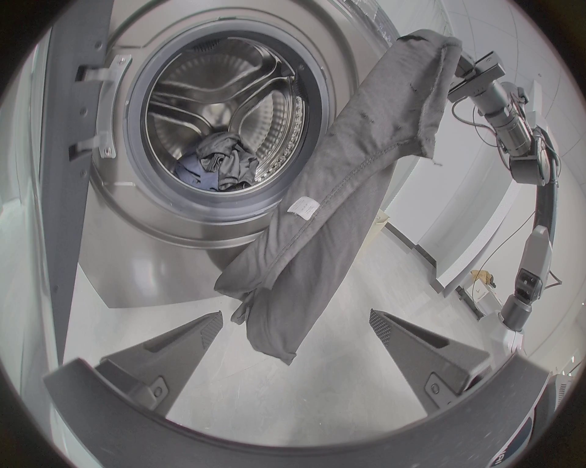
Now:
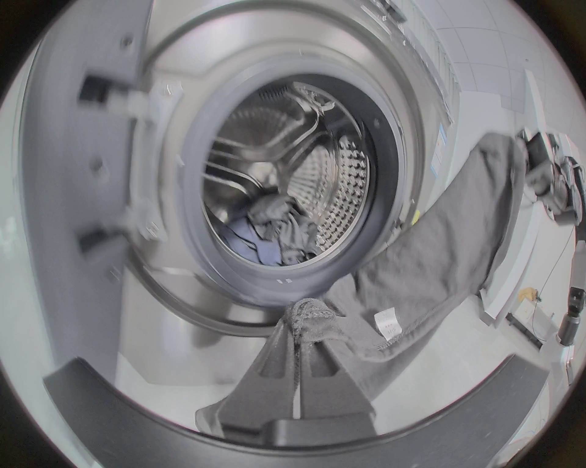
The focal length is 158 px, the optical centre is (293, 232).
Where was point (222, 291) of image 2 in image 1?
[157, 201]
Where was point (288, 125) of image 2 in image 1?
[244, 70]
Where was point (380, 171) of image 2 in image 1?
[310, 111]
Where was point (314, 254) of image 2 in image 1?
[248, 183]
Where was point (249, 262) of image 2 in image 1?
[186, 184]
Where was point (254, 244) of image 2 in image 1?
[200, 176]
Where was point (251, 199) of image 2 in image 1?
[202, 137]
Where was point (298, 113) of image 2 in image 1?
[256, 59]
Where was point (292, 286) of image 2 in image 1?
[222, 207]
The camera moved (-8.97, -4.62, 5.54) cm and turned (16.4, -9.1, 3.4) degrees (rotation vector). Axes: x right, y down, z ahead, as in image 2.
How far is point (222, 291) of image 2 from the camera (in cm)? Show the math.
Same point in image 1: (157, 201)
Lens distortion: too large to triangulate
Estimated depth ≈ 17.5 cm
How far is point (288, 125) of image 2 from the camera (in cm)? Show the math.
Same point in image 1: (244, 70)
Lens distortion: too large to triangulate
Estimated depth ≈ 39.4 cm
